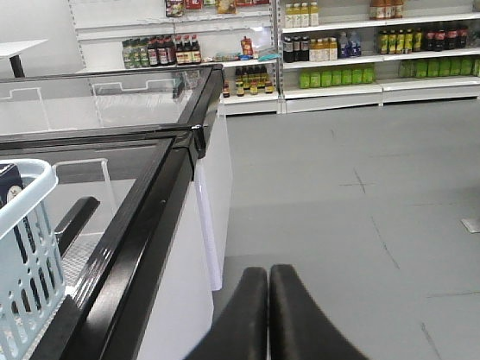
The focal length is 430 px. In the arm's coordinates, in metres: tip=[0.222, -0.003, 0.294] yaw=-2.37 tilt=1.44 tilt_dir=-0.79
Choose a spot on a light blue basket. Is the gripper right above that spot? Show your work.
Light blue basket: pixel (28, 260)
Spot straight below the gripper: below the picture
Offset right in the picture ≈ -0.230 m
Offset up in the picture ≈ 0.239 m
Picture right, in the arm's axes = (cos(yaw), sin(yaw)) = (cos(-2.37), sin(-2.37)) = (-0.717, -0.697)
Picture up, in the arm's axes = (-sin(yaw), cos(yaw)) = (0.697, -0.717)
Move = offset right * picture right + offset up * picture up = -0.230 * (-0.717, -0.697) + 0.239 * (0.697, -0.717) = (0.331, -0.011) m
New position = tip + move = (0.222, -0.003) + (0.331, -0.011) = (0.553, -0.014) m
Length of the move = sqrt(0.331^2 + (-0.011)^2) = 0.331 m
Lined up (within 0.02 m)? 0.331 >= 0.02, so no
